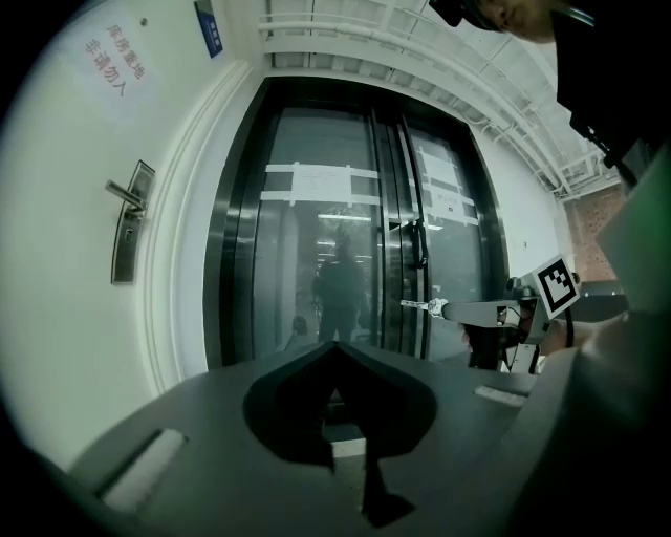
What's the depth to the surface at [423, 194] in cm? Tell me briefly.
I'd estimate 76.1 cm.
What distance is the surface at [291, 259] from the camera at in cm? Tell me briefly.
Roughly 73.2 cm.
What's the spatial distance between the surface at [366, 248] and the surface at [299, 157] in cm? Tell me briefly.
~63.1 cm
